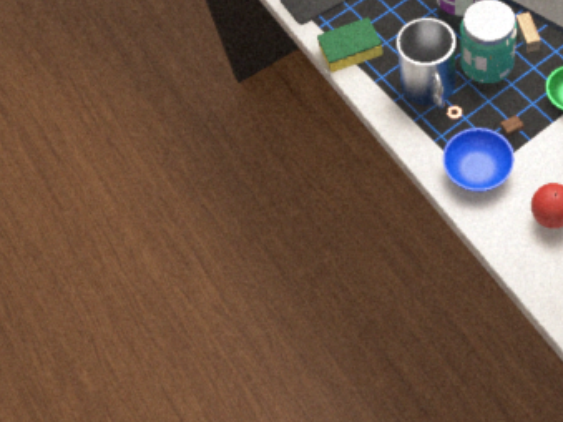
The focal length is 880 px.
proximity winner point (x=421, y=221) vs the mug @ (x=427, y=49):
the mug @ (x=427, y=49)
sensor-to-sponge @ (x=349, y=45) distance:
1.4 metres
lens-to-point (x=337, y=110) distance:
2.1 metres
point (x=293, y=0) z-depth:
1.4 metres
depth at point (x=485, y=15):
1.2 metres
